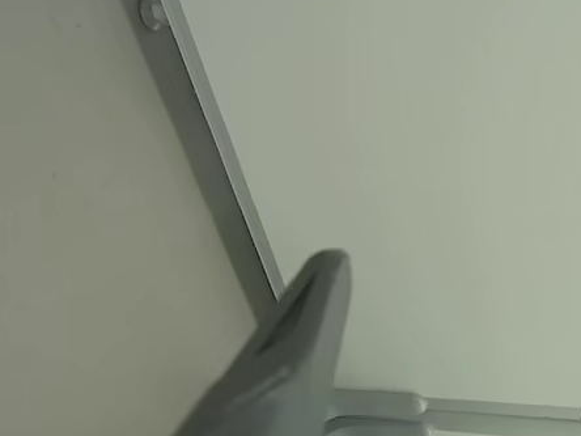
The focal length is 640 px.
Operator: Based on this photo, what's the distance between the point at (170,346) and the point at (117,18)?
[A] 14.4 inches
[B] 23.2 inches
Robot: A
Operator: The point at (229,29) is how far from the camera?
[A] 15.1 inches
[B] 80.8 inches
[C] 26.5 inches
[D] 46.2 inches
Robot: C
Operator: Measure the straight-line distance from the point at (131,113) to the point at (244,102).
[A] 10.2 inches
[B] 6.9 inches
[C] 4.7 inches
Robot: C
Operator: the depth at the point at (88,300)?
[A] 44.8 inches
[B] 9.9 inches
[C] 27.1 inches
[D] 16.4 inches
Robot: C
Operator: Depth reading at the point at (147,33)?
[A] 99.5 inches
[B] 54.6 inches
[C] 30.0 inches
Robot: C
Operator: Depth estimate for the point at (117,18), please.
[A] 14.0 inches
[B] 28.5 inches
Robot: B
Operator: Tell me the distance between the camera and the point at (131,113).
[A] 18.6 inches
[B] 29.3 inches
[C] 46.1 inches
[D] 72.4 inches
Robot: B
